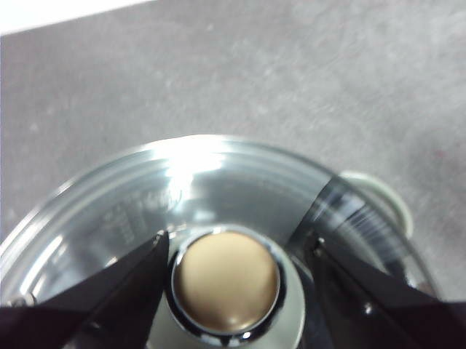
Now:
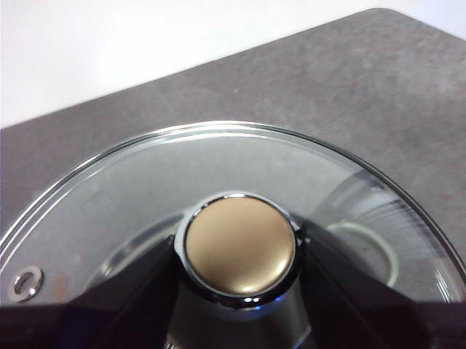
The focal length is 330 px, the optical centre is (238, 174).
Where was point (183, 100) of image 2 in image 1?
[146, 35]
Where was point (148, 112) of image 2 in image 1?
[104, 46]
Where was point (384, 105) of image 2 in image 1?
[374, 53]
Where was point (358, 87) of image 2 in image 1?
[347, 32]
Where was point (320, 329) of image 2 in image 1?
on the gripper
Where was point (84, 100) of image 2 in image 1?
[24, 28]
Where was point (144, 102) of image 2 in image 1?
[99, 34]
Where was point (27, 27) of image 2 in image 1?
out of view
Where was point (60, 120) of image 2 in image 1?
out of view
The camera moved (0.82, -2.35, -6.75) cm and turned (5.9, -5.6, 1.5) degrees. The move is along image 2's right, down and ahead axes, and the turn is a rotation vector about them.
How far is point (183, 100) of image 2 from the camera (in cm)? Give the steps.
Match in image 1: (146, 35)
Lens distortion: small
Without the rotation = (146, 35) rotated by (-5.9, 5.6, -1.5) degrees = (180, 78)
Parallax in y = 78 − 100 = -22 px
Pixels from centre = 78 − 174 = -96 px
Depth = (focal length × move down − pixels from centre × move ahead) / parallax = (330 × (-2.35) − (-96) × (-6.75)) / (-22) = (-775.5 − 648) / (-22) = -1423.5 / (-22) = 64.7 cm
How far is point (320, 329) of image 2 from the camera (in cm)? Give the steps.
Match in image 1: it moves with the camera, so can't triangulate
Estimated depth ≈ 10.1 cm
